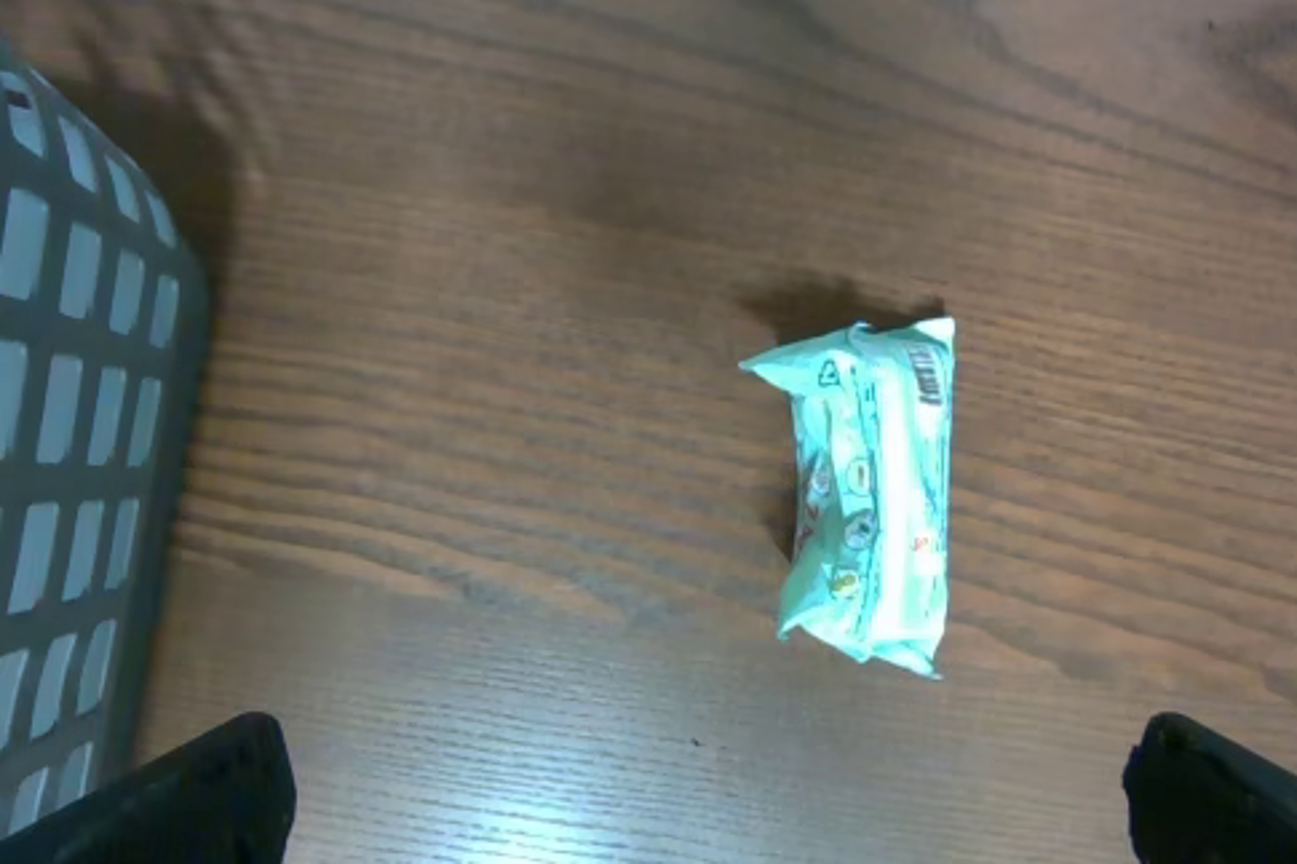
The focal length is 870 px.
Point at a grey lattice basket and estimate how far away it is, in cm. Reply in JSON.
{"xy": [20, 282], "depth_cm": 18.8}
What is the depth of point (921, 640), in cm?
29.4
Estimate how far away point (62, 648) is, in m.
0.231
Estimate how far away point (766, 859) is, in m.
0.314
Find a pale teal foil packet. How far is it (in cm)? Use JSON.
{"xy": [865, 378], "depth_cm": 28.3}
